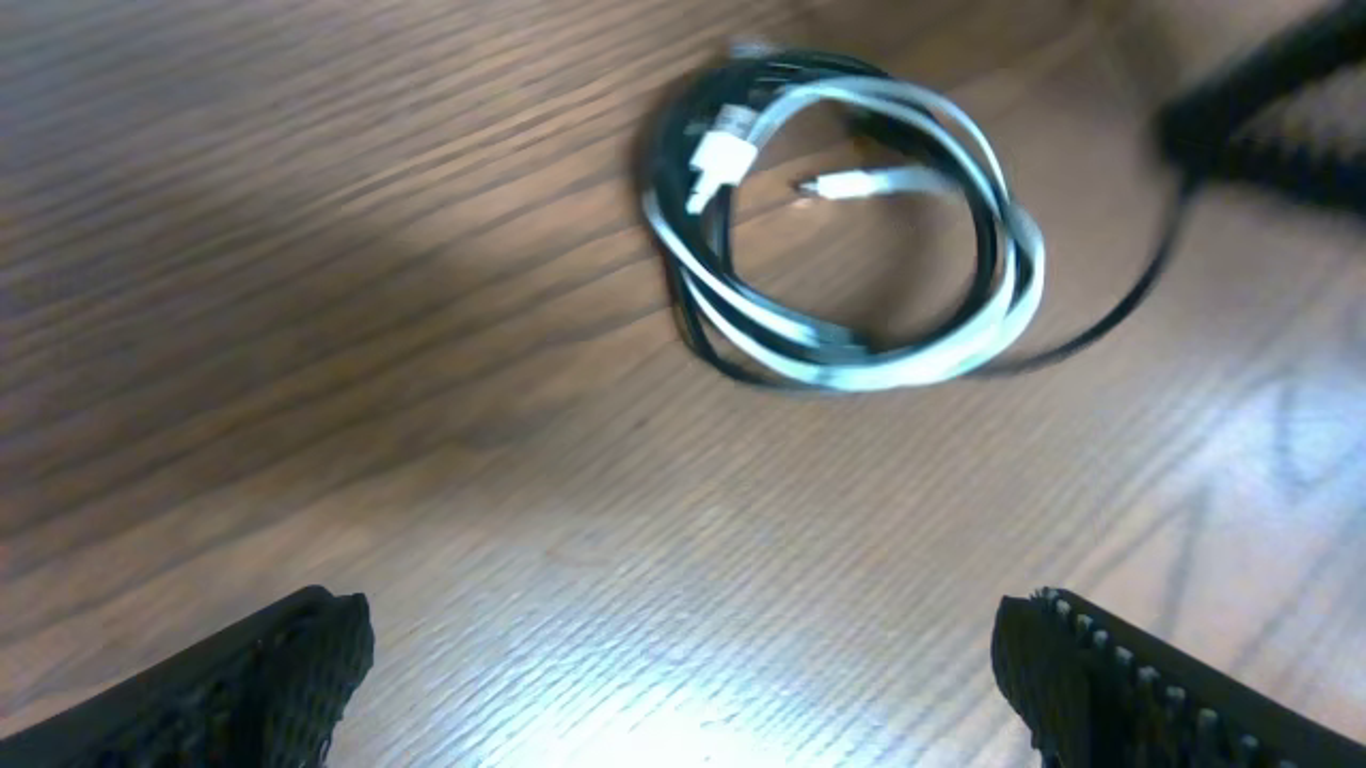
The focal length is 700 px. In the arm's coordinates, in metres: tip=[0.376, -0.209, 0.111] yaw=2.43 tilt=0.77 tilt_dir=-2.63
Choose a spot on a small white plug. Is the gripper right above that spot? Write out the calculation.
Small white plug: pixel (722, 156)
Where the gripper would land: (559, 596)
Offset right in the image ≈ 0.045 m
Offset up in the image ≈ 0.144 m
Image right, in the arm's axes = (cos(yaw), sin(yaw)) = (cos(2.43), sin(2.43)) = (-0.757, 0.653)
Image up, in the arm's axes = (-sin(yaw), cos(yaw)) = (-0.653, -0.757)
Move = offset right × image right + offset up × image up = 0.045 × (-0.757, 0.653) + 0.144 × (-0.653, -0.757) = (-0.128, -0.080) m
New position = tip + move = (0.376, -0.209) + (-0.128, -0.080) = (0.248, -0.289) m
Distance to move = √((-0.128)² + (-0.080)²) = 0.151 m
Lined up (within 0.02 m)? 0.151 ≥ 0.02, so no
